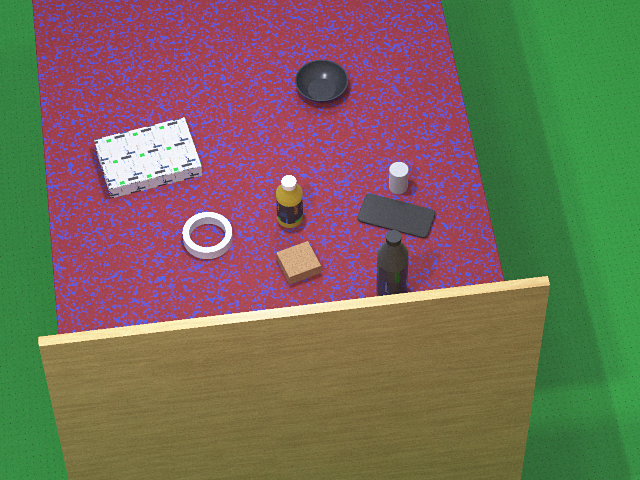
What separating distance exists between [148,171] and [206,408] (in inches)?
24.17

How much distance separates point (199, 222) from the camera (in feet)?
14.083

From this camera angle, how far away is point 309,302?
419.1 centimetres

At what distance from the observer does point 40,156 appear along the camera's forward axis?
5.166 m

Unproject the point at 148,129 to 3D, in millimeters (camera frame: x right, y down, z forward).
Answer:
(-364, -234, 4404)

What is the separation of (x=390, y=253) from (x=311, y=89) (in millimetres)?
586

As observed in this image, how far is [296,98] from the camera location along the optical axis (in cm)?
449.3

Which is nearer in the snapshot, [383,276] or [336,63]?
[383,276]

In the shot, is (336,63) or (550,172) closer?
(336,63)

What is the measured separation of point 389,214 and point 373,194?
6.1cm

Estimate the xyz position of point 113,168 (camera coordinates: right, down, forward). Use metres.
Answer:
(-0.432, -0.150, 4.345)

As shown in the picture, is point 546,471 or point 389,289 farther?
point 546,471

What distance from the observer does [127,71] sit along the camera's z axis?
4539mm

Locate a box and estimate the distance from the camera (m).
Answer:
(298,262), 4.213 m

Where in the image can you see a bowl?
(321, 81)

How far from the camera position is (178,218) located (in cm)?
431.2

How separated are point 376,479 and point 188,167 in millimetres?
758

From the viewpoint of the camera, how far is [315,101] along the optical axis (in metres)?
4.450

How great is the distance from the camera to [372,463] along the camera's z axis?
4234 mm
